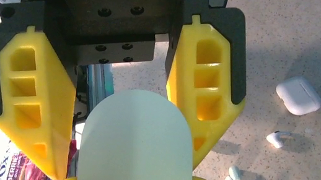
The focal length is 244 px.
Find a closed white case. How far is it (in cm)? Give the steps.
Pixel: (298, 95)
Endpoints: (287, 79), (310, 113)
Span in pixels = sqrt((310 - 287)^2 + (113 - 79)^2) = 41 px
Physical span ≈ 5.8 cm
Distance from the camera = focal length * physical span / span in pixels = 244 * 5.8 / 41 = 34.5 cm
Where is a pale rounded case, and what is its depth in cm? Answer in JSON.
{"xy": [134, 169], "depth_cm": 8.3}
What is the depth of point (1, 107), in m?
0.097
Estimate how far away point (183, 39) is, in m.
0.099
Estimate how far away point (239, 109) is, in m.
0.098
